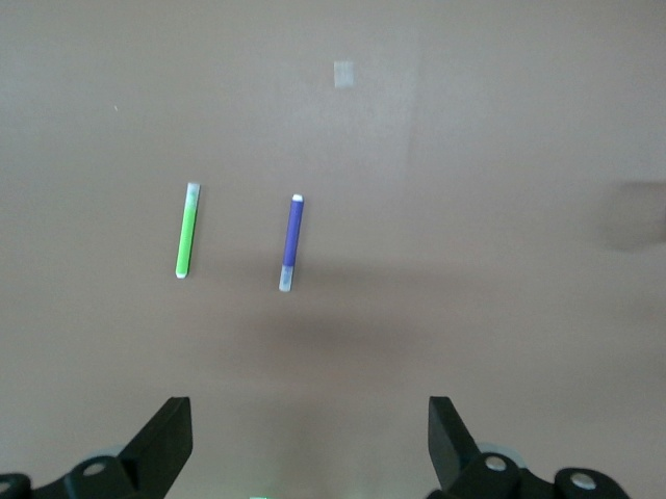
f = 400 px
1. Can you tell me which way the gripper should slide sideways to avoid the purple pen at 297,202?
Right.
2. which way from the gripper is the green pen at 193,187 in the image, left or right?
Left.
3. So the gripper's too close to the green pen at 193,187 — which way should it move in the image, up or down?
Down.
